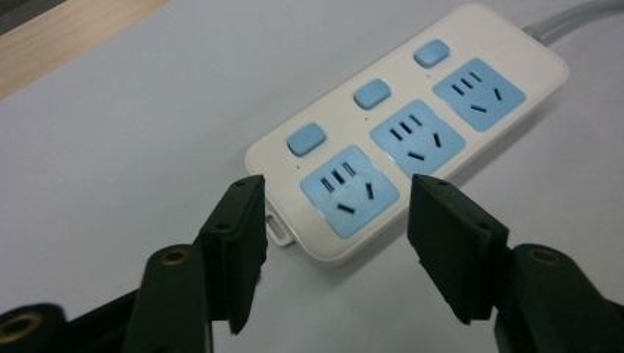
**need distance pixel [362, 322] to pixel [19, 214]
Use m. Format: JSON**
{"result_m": 0.205}

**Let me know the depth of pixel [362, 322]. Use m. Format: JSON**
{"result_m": 0.153}

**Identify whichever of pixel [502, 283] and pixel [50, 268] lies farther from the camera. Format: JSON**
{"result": "pixel [50, 268]"}

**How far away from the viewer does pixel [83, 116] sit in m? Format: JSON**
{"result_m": 0.211}

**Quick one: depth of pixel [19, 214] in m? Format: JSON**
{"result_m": 0.187}

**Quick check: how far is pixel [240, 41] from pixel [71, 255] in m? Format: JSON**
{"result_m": 0.170}

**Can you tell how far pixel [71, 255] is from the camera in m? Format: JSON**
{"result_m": 0.175}

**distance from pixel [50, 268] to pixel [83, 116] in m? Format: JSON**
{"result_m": 0.098}

